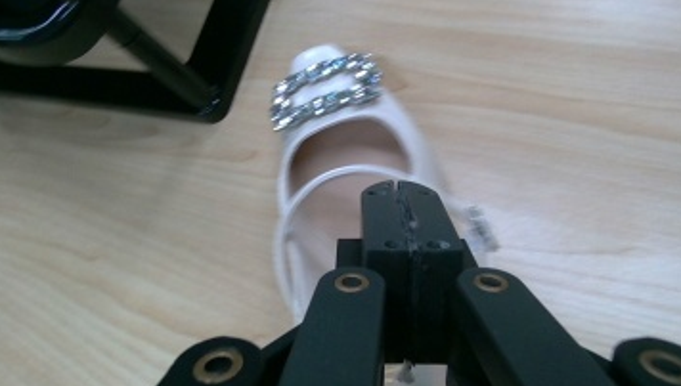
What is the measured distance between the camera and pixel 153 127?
0.978 feet

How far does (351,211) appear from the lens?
0.22m

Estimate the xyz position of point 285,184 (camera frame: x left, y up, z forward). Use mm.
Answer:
(28, 5, 221)

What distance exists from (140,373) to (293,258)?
11.7cm

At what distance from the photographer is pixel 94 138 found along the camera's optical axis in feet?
1.03

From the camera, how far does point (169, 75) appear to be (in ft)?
0.80

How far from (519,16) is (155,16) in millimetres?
268

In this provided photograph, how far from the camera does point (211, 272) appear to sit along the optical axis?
246 mm

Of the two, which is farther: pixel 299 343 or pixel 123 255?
pixel 123 255

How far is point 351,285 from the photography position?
0.07 meters

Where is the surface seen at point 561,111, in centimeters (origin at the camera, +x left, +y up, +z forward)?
(-11.2, 4.1, 20.5)

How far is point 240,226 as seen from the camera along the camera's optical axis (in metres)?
0.25

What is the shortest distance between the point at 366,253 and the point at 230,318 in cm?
17.5

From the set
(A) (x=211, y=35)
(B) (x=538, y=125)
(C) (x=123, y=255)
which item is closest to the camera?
(B) (x=538, y=125)

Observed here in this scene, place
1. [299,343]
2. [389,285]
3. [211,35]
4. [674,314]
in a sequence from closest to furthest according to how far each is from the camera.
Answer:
[299,343] < [389,285] < [674,314] < [211,35]

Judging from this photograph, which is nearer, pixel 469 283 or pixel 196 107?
pixel 469 283

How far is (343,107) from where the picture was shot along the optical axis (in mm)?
201

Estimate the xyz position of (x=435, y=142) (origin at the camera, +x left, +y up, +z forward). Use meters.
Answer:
(-0.052, 0.027, 0.223)

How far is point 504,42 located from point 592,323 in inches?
5.98

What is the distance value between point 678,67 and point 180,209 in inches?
11.18

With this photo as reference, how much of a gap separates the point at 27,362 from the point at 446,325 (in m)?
0.30

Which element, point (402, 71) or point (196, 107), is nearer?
point (402, 71)

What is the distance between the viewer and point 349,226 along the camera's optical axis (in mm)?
220
